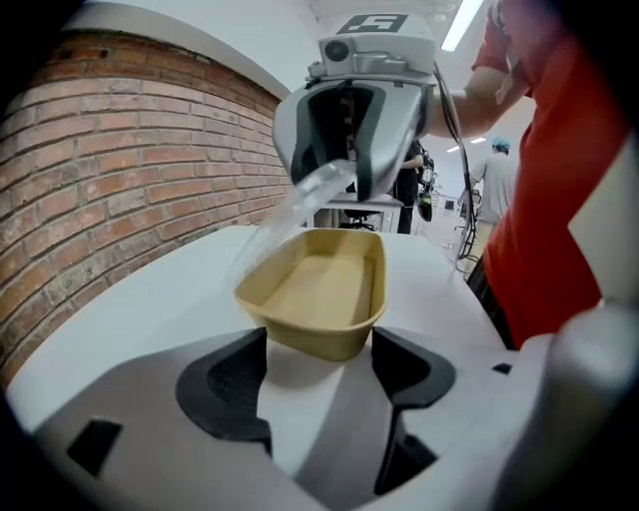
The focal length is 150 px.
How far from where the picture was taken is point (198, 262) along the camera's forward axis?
0.828 feet

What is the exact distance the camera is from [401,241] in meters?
0.328

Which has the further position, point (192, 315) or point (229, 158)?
point (229, 158)

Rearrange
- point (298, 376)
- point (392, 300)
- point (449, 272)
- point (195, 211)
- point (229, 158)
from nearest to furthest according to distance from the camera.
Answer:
point (298, 376) < point (392, 300) < point (449, 272) < point (195, 211) < point (229, 158)

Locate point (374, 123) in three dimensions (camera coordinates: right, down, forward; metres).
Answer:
(0.026, -0.063, 0.055)

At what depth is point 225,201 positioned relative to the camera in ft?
1.822

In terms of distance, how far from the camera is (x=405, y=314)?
141 millimetres

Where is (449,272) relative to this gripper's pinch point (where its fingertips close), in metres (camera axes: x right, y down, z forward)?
(0.198, -0.027, 0.088)

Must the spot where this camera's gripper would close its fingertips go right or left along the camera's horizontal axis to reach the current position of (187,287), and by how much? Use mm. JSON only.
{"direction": "left", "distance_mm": 207}

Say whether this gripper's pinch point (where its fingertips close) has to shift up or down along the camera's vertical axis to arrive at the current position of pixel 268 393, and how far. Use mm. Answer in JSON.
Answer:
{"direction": "down", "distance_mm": 41}

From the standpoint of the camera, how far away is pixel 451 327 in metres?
0.116

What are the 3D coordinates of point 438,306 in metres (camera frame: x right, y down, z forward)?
(0.136, 0.058, 0.143)

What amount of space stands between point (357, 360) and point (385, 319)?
55 mm

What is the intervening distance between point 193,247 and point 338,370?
0.436 meters

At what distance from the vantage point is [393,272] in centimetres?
21.3

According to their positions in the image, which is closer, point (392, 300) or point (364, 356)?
point (364, 356)

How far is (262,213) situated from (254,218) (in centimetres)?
7.0

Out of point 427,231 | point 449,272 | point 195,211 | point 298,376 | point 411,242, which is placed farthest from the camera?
point 427,231

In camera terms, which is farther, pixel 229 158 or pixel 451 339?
pixel 229 158

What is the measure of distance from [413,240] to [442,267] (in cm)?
13.4

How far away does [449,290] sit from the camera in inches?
6.39

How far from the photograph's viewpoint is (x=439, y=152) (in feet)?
8.589

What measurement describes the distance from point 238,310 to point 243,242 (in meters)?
0.238

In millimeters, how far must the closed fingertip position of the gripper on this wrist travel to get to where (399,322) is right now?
76

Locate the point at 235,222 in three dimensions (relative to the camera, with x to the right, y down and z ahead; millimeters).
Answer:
(-387, -155, 625)

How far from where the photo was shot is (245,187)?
0.649 metres

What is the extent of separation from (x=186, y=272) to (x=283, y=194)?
885 mm
